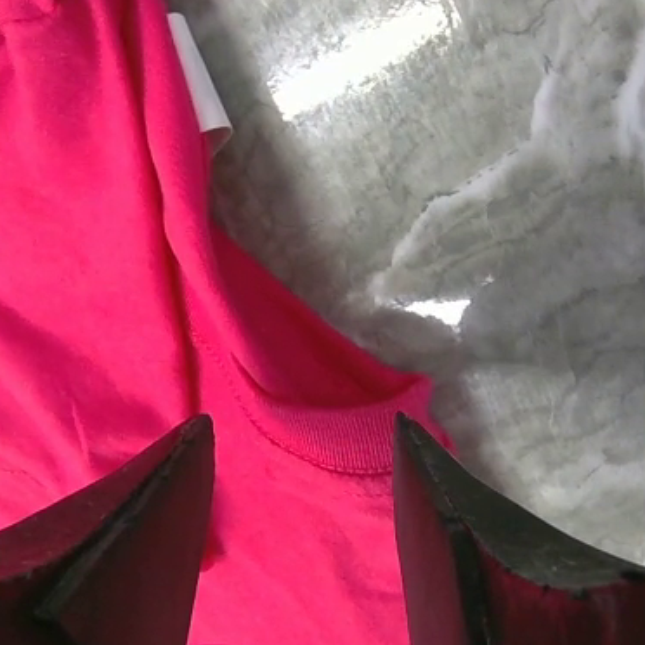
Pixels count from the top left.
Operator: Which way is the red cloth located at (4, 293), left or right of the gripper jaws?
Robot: left
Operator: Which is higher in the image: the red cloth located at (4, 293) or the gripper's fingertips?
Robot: the red cloth located at (4, 293)
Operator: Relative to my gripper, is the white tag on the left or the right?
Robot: left
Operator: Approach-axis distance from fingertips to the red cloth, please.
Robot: 6.4 centimeters
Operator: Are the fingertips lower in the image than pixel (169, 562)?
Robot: no
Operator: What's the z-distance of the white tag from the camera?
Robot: 15.0 centimeters
